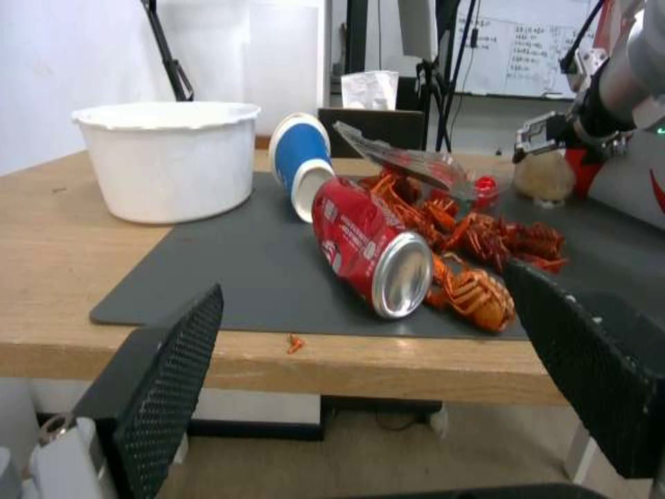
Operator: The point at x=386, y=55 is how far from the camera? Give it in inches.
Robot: approx. 99.0 inches
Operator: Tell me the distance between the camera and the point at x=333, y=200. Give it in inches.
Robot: approx. 12.8 inches
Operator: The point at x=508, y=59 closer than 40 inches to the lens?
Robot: no
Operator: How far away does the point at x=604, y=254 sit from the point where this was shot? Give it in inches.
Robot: approx. 14.8 inches
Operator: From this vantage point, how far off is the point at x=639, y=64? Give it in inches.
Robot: approx. 11.8 inches
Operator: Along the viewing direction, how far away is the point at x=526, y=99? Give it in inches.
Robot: approx. 101.5 inches
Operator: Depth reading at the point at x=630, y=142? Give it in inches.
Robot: approx. 18.5 inches
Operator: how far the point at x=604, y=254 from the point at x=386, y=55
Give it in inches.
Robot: approx. 95.1 inches
